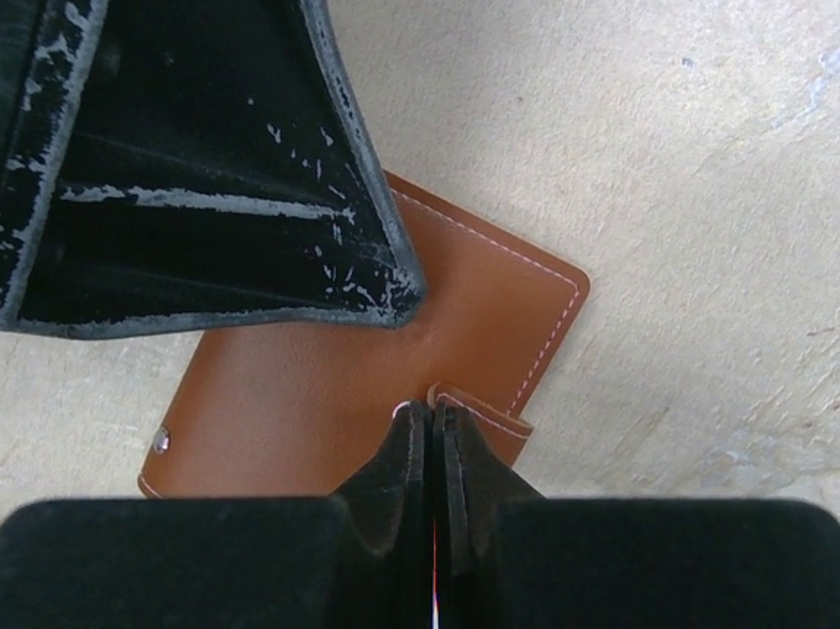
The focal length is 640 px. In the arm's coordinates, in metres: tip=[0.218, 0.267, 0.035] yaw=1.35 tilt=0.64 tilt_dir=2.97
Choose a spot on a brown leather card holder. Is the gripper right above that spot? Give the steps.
Brown leather card holder: pixel (294, 387)
Spot straight below the gripper: (441, 372)
Error right in the image ~ -0.040 m
Error up in the image ~ -0.005 m
Image right, in the arm's axes = (cos(yaw), sin(yaw)) = (cos(1.35), sin(1.35)) = (0.219, 0.976)
Image up, in the arm's axes = (-sin(yaw), cos(yaw)) = (-0.976, 0.219)
Move = error right * image right + error up * image up = -0.040 * (0.219, 0.976) + (-0.005) * (-0.976, 0.219) = (-0.004, -0.040) m
Target = tip + move = (0.218, 0.267) + (-0.004, -0.040) = (0.214, 0.227) m
Distance to move = sqrt((-0.004)**2 + (-0.040)**2) = 0.040 m
Lined up (within 0.02 m)? 0.040 >= 0.02, so no
